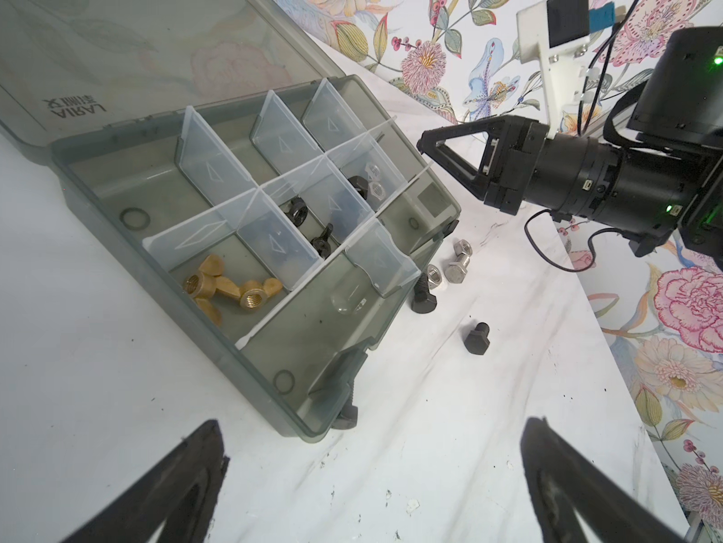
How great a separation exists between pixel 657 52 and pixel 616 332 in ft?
1.772

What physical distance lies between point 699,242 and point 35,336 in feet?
1.313

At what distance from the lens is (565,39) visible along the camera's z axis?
208mm

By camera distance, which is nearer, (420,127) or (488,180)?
(488,180)

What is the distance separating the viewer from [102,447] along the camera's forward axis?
0.160 metres

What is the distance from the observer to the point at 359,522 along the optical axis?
0.213 metres

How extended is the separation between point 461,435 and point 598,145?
0.863 feet

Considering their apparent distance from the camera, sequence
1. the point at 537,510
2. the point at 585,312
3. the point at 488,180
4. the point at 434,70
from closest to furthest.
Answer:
the point at 537,510, the point at 488,180, the point at 434,70, the point at 585,312

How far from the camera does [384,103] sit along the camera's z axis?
46.4cm

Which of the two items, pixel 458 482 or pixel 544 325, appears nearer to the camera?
pixel 458 482

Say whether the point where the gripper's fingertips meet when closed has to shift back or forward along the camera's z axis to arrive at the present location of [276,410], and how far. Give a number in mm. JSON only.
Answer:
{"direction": "forward", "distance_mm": 76}

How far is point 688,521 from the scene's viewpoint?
52.3cm

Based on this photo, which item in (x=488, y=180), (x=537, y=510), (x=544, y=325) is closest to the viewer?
(x=537, y=510)

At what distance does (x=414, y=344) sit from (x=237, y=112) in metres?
0.247

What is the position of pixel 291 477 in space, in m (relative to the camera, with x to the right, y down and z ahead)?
(-0.044, 0.123, 0.201)

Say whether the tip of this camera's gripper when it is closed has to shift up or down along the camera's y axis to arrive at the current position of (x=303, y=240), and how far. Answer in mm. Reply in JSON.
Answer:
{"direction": "up", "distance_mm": 68}

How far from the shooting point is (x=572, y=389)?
44.8cm

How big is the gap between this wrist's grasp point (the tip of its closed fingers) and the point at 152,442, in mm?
143

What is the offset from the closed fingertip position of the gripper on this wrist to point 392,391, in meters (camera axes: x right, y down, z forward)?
(0.024, 0.049, 0.173)

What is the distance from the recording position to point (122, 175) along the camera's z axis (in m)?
0.204

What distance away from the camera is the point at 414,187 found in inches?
14.99

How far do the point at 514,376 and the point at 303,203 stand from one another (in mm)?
323

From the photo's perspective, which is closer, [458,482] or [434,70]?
[458,482]

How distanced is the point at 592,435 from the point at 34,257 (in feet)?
2.021

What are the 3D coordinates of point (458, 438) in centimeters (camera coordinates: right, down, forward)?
(9.3, 14.7, 29.0)

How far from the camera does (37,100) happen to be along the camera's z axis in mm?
184

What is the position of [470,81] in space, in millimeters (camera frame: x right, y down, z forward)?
(215, -350, 581)
